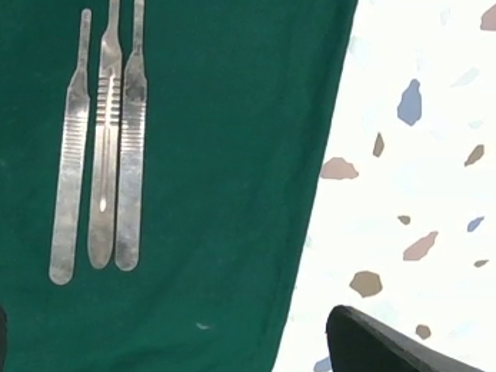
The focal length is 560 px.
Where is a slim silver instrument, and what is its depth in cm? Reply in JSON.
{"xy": [76, 99], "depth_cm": 23.2}
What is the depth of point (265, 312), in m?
0.301
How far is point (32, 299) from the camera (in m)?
0.275
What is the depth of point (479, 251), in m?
0.311
